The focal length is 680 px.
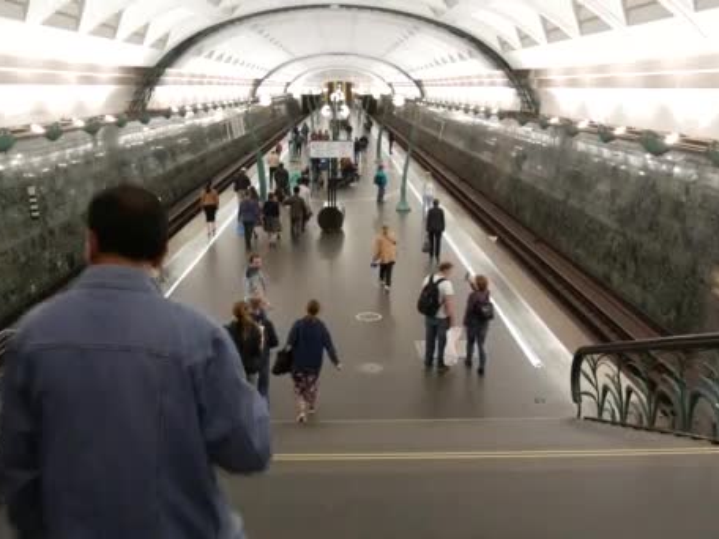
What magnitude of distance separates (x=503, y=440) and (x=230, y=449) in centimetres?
368

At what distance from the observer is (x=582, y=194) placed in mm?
13685

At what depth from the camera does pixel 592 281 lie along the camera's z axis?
1240 cm

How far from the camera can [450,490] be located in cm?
314

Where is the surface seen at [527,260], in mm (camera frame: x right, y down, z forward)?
(3519, -181, 14116)

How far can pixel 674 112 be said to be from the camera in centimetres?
1258

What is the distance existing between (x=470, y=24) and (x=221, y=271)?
59.6 feet

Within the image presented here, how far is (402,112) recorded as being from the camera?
5470 centimetres

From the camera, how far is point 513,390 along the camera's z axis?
714 cm

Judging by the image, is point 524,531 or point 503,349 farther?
point 503,349

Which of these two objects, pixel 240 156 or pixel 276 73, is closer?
pixel 240 156

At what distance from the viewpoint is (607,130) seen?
38.8 ft

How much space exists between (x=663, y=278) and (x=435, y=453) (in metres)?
7.30

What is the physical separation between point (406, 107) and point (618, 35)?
40.3 metres

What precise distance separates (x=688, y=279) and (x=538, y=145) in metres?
8.88

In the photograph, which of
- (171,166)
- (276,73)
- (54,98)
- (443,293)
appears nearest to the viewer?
(443,293)

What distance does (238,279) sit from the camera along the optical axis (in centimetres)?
1099

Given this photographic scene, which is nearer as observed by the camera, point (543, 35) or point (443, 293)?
point (443, 293)

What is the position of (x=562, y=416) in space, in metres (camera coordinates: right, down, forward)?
(1.99, 1.44, 6.60)

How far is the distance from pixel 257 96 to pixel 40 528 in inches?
2389

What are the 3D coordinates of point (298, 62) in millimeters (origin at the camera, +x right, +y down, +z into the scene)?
(-5343, -18283, 59753)

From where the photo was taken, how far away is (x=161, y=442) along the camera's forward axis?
4.11 ft

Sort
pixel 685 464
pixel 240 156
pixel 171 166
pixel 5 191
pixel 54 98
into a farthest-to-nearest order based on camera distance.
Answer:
pixel 240 156
pixel 171 166
pixel 54 98
pixel 5 191
pixel 685 464
